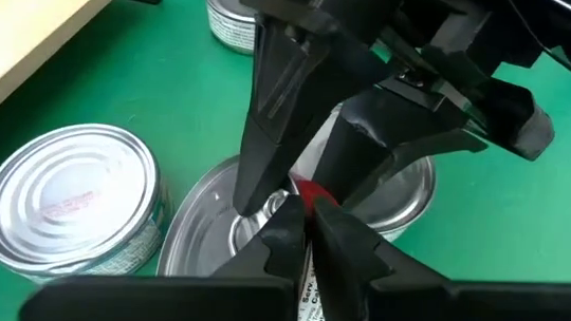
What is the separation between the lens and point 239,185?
0.126 meters

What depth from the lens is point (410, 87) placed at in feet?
0.442

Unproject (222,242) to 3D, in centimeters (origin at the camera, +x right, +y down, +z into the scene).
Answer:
(-2.2, 2.9, 11.9)

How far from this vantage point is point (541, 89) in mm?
293

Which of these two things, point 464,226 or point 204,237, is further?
point 464,226

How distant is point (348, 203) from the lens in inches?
5.88

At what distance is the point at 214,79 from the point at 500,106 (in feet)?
0.626

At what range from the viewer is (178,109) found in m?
0.242

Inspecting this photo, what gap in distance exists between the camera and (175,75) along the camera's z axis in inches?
10.25

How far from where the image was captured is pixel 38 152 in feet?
0.558

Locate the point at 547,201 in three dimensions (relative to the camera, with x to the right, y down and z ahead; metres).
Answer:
(0.169, 0.026, 0.228)

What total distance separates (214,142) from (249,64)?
3.23 inches

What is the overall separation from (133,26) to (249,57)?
10.8cm

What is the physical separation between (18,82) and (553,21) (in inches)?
10.09

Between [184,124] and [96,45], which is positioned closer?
[184,124]

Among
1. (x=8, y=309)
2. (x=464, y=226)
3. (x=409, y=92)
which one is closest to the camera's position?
(x=409, y=92)

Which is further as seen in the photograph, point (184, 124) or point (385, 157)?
point (184, 124)

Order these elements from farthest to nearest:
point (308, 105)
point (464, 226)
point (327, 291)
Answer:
point (464, 226)
point (308, 105)
point (327, 291)

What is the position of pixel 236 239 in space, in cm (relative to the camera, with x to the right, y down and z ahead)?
(-1.7, 2.7, 11.8)

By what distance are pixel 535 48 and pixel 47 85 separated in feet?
0.948

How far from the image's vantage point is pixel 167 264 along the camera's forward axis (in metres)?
0.117

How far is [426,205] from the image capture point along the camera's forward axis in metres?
0.166

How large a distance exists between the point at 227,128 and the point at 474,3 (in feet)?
0.549
